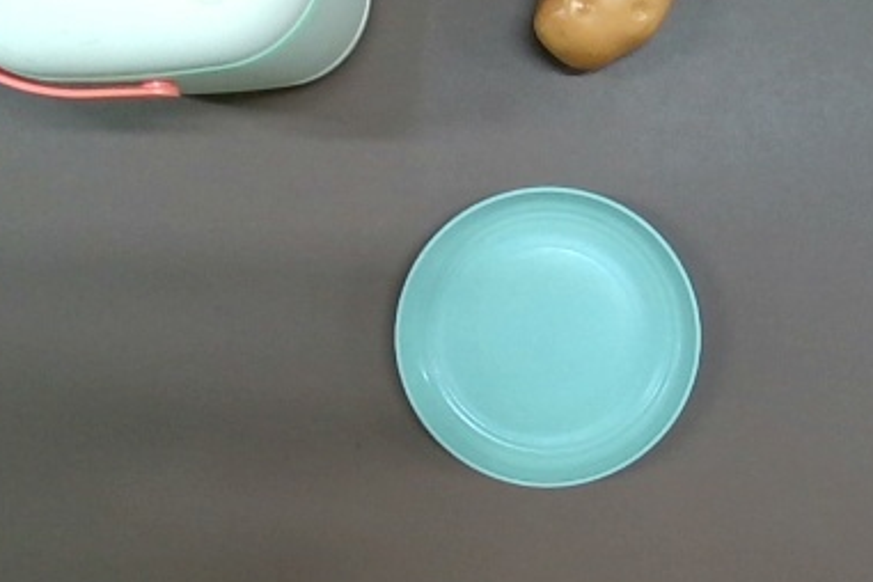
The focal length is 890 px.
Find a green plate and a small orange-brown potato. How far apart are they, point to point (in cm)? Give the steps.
Green plate: pixel (548, 317), depth: about 58.9 cm
Small orange-brown potato: pixel (606, 3), depth: about 49.9 cm
Offset in the image plane: about 17.5 cm
Depth offset = 58.9 - 49.9 = 9.0 cm
Straight-line distance = sqrt(offset in the image plane^2 + depth offset^2) = sqrt(17.5^2 + 9.0^2) = 19.7 cm
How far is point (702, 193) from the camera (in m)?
0.58
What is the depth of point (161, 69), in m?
0.41
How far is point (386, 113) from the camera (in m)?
0.56
